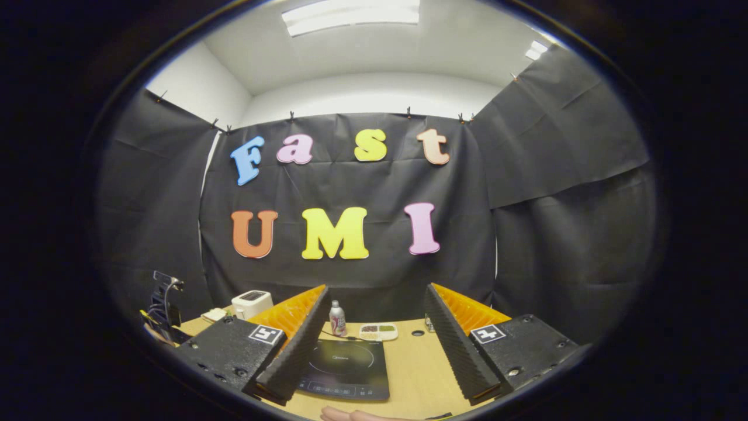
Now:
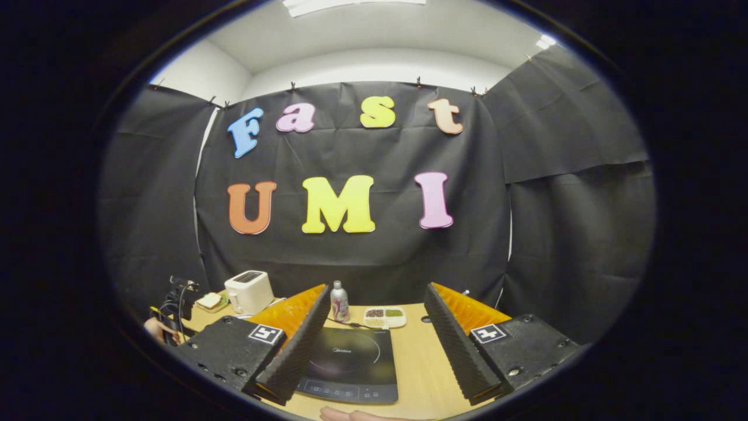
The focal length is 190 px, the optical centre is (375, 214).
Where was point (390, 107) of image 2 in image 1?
[382, 140]
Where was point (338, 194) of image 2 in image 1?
[334, 224]
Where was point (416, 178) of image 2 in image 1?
[405, 208]
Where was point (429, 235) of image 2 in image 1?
[419, 260]
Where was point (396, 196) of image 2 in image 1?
[387, 226]
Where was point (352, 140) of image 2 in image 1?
[347, 173]
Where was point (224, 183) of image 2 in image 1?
[228, 208]
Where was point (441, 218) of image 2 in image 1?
[429, 245]
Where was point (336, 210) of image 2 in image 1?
[333, 239]
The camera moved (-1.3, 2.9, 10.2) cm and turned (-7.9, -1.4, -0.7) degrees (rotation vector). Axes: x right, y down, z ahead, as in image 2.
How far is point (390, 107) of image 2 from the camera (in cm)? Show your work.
Match in image 1: (382, 140)
Lens distortion: too large to triangulate
Depth ≈ 99.5 cm
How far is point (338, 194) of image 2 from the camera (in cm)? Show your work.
Match in image 1: (334, 224)
Lens distortion: small
Corrected for the turn = (334, 224) rotated by (7.9, 1.4, 0.7) degrees = (339, 197)
Shift in y = 197 - 194 = 3 px, too small to triangulate
Depth ≈ 93.2 cm
